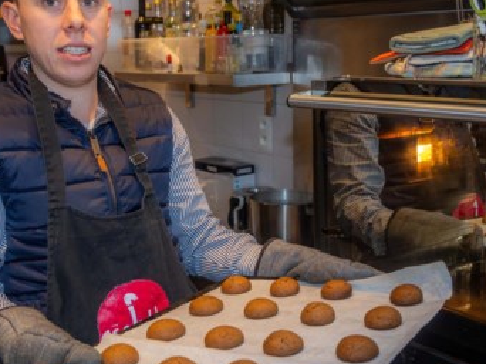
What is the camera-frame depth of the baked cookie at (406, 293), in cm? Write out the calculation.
Edge pixels: (389, 295), (423, 295)
Physical span across the view ≈ 5.5 cm
Span in pixels = 423 - 389 = 34 px
Focal length ≈ 640 px
Distance from the camera = focal length × physical span / span in pixels = 640 × 5.5 / 34 = 103.5 cm
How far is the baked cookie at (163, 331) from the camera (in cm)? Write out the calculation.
Edge pixels: (147, 327), (185, 332)
Physical span across the view ≈ 6.3 cm
Span in pixels = √((185 - 147)² + (332 - 327)²) = 38 px
Distance from the camera = focal length × physical span / span in pixels = 640 × 6.3 / 38 = 106.1 cm
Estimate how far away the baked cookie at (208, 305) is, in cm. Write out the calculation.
Edge pixels: (188, 309), (222, 302)
Physical span across the view ≈ 6.3 cm
Span in pixels = √((222 - 188)² + (309 - 302)²) = 35 px
Distance from the camera = focal length × physical span / span in pixels = 640 × 6.3 / 35 = 115.2 cm
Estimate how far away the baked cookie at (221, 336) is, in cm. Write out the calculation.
Edge pixels: (204, 337), (244, 337)
Physical span across the view ≈ 6.6 cm
Span in pixels = 244 - 204 = 40 px
Distance from the camera = focal length × physical span / span in pixels = 640 × 6.6 / 40 = 105.6 cm
